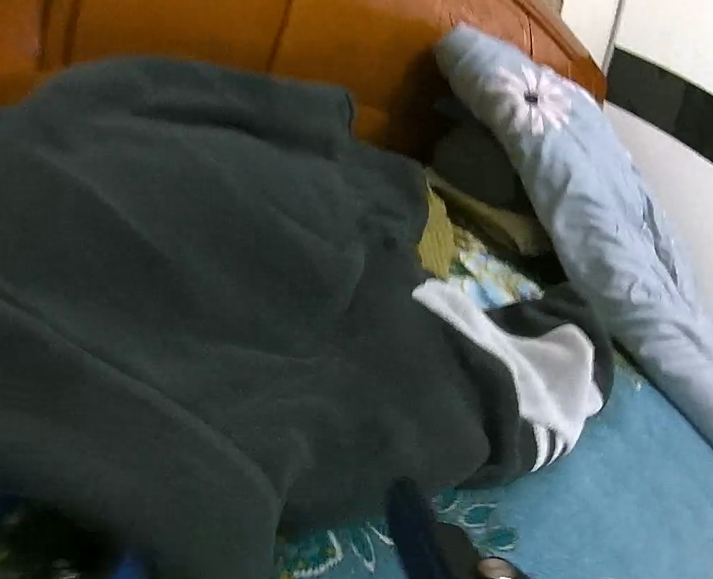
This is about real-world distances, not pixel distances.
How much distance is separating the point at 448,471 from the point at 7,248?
0.199m

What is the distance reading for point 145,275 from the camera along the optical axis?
141 millimetres

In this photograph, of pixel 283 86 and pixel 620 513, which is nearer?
pixel 620 513

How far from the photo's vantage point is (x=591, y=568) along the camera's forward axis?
0.174 metres

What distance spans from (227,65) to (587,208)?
49.4 centimetres

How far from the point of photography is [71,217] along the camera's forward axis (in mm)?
124

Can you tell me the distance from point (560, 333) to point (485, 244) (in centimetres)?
31.6

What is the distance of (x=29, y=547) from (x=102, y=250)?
0.106m

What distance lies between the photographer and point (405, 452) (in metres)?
0.175

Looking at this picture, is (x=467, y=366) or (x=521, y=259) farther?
(x=521, y=259)

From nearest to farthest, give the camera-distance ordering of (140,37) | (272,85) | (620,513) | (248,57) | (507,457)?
(507,457)
(620,513)
(272,85)
(140,37)
(248,57)

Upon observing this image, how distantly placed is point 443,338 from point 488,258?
366 mm

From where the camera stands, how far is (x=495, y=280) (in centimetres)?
51.2

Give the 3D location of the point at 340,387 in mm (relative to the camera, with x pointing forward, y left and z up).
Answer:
(188, 7, -43)

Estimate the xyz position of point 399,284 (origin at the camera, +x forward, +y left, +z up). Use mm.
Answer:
(259, -26, 3)

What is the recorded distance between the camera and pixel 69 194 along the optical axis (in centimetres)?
12.5

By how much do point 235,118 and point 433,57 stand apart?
0.541m

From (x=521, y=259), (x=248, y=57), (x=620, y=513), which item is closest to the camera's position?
(x=620, y=513)

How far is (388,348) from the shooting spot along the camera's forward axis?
21.6cm

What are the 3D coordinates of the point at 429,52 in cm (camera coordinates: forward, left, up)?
(66.2, -14.1, 41.4)

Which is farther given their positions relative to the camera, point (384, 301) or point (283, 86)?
point (283, 86)

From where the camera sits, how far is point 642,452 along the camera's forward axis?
309 mm

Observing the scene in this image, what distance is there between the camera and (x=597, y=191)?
0.533 metres
